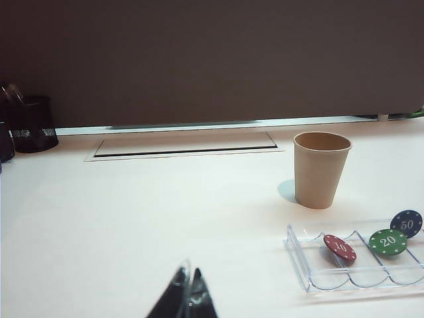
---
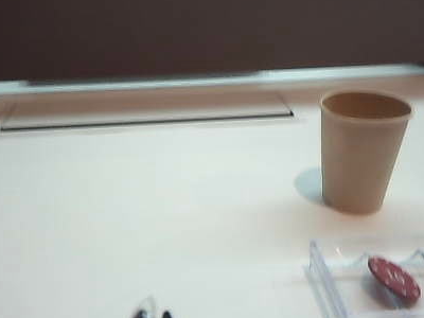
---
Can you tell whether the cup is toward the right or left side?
Right
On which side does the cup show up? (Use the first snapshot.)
Right
